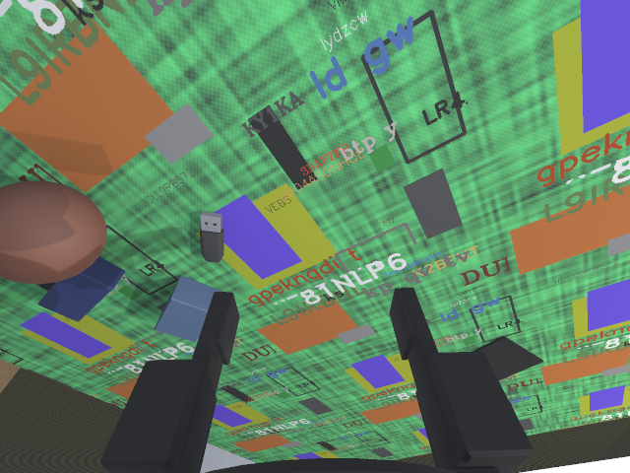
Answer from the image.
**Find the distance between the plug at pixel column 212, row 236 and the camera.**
7.4 inches

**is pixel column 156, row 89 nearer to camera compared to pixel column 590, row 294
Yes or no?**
Yes

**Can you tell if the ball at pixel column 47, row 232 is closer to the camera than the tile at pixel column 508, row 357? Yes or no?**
Yes

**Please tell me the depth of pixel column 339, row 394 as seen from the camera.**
13.7 inches

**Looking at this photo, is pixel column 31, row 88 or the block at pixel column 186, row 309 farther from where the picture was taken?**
The block at pixel column 186, row 309

